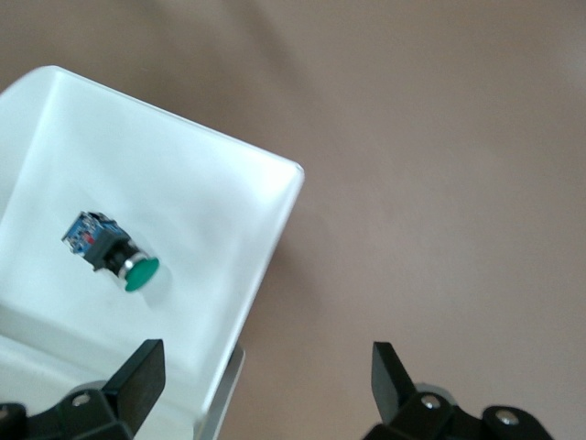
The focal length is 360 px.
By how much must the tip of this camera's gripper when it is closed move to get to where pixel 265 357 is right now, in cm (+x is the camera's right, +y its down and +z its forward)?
(-2.4, 10.2, 25.8)

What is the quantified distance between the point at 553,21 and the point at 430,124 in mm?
171

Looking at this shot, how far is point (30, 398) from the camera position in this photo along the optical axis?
28.7 centimetres

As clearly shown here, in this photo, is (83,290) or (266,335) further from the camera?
(266,335)

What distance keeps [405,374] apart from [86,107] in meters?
0.36

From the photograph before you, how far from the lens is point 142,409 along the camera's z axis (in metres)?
0.13

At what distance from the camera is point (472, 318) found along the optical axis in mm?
408

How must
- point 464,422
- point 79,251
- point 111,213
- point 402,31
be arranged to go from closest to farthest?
point 464,422
point 79,251
point 111,213
point 402,31

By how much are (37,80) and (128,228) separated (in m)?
0.15

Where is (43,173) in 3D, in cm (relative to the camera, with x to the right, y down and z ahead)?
(-24.5, -4.6, 34.1)

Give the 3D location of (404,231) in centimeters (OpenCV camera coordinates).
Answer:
(12.5, 1.1, 40.5)

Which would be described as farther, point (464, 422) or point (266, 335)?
point (266, 335)

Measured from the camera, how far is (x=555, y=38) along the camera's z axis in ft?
1.27

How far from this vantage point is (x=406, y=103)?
1.303 feet

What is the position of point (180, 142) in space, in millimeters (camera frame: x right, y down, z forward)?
(-109, -75, 338)

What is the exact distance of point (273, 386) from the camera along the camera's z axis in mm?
423

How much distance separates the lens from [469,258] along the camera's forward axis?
15.89 inches

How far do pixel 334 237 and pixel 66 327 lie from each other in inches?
11.43

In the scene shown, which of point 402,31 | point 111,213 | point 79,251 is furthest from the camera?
point 402,31

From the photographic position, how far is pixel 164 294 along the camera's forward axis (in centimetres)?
34.3

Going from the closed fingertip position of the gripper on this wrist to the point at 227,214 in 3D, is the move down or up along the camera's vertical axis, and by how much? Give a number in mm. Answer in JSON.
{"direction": "up", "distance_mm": 67}

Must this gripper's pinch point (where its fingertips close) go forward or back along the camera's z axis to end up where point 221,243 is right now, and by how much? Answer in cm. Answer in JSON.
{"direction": "forward", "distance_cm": 17.7}

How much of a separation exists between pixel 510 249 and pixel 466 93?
0.18 metres

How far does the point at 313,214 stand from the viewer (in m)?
0.41

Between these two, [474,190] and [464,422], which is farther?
[474,190]

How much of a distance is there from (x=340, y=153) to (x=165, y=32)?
0.24m

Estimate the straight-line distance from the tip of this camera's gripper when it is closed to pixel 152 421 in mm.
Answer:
196
